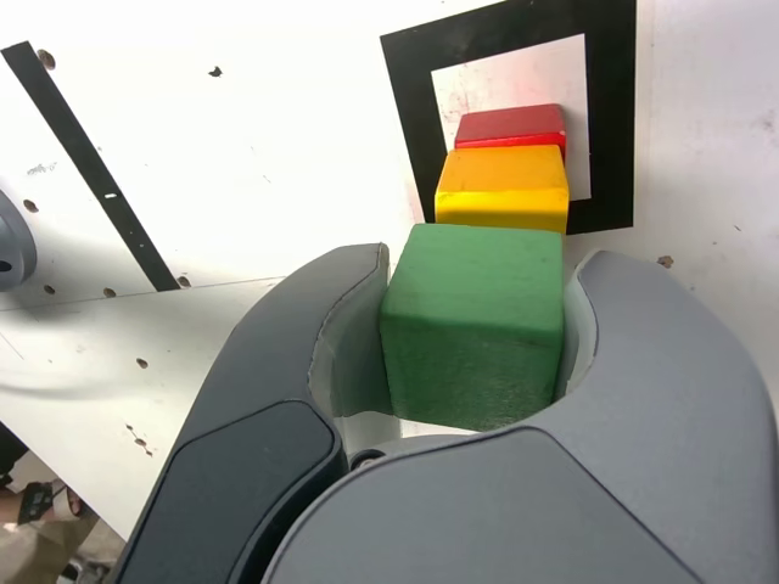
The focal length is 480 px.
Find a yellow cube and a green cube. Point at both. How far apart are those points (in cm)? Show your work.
Yellow cube: pixel (491, 187), depth ≈ 14.8 cm
Green cube: pixel (471, 307), depth ≈ 10.5 cm
Difference across the image ≈ 3.8 cm
Depth difference = 14.8 - 10.5 = 4.3 cm
Total distance = sqrt(difference across the image^2 + depth difference^2) = sqrt(3.8^2 + 4.3^2) = 5.7 cm
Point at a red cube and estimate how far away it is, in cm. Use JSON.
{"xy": [533, 124], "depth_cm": 18.1}
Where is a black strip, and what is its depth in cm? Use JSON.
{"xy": [20, 55], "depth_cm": 23.6}
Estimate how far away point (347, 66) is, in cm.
20.8
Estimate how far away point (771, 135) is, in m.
0.190
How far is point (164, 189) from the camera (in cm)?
26.6
